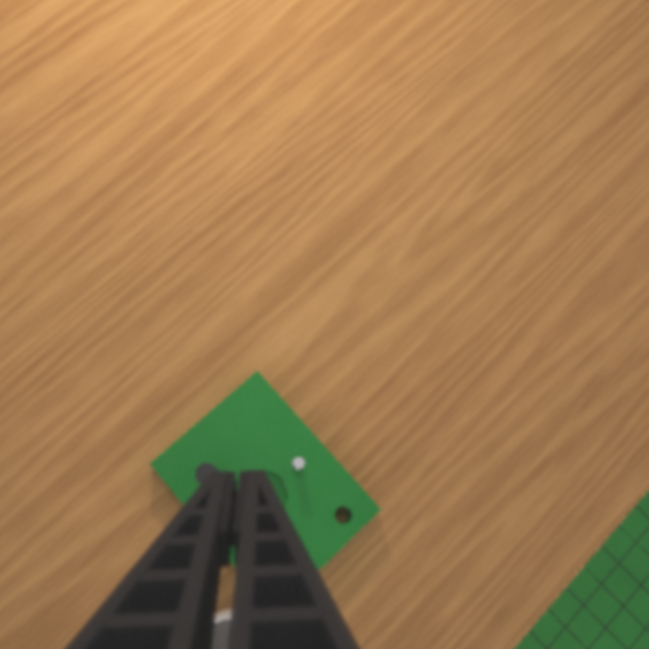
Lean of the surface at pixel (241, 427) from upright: 90 degrees
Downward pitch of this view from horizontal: 73 degrees
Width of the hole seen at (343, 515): 1.2 cm
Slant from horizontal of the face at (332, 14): 0 degrees
